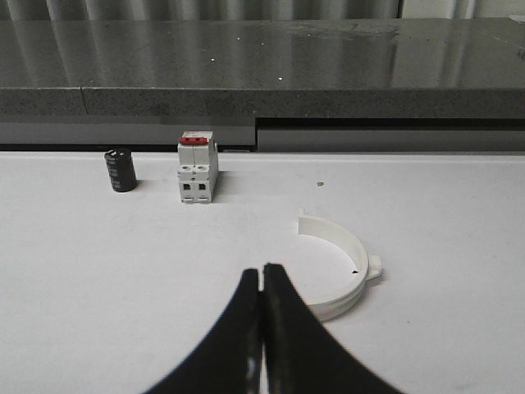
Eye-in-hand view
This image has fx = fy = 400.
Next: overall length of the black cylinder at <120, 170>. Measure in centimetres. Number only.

5.2

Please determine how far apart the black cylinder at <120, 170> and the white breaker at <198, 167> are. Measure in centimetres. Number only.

9.8

